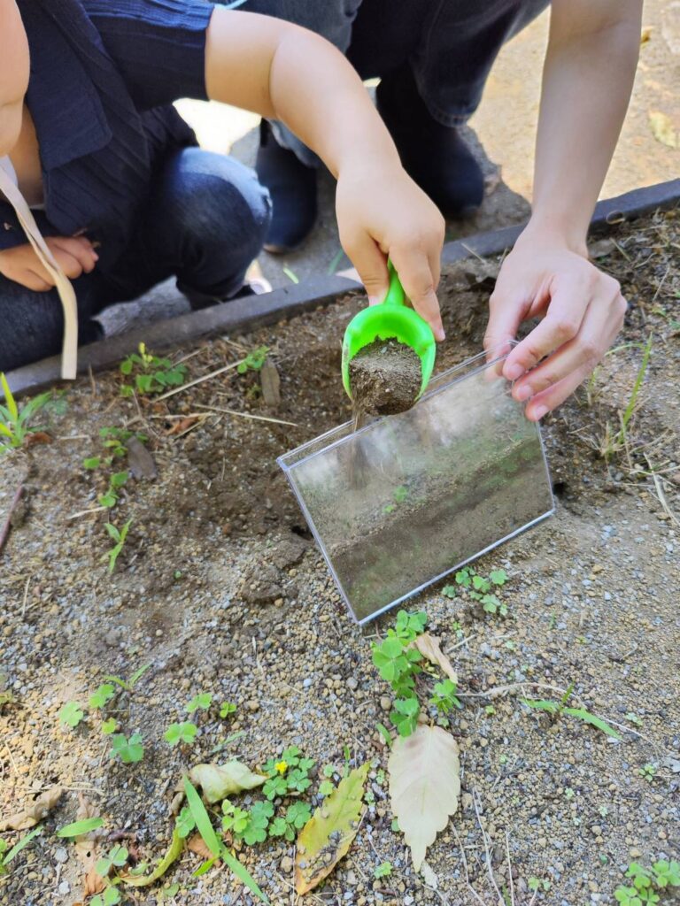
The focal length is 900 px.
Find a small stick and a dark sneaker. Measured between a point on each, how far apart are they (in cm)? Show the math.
Small stick: pixel (248, 415), depth ≈ 69.2 cm
Dark sneaker: pixel (429, 149), depth ≈ 94.1 cm
Difference in the image plane ≈ 33.2 cm
Depth difference = 94.1 - 69.2 = 24.9 cm
Distance = √(difference in the image plane² + depth difference²) = √(33.2² + 24.9²) = 41.5 cm
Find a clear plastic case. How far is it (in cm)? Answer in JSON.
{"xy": [421, 487], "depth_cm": 57.0}
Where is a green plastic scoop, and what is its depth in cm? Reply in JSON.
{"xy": [389, 328], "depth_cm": 53.2}
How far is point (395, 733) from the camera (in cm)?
52.9
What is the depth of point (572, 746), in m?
0.52
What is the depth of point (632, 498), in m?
0.62
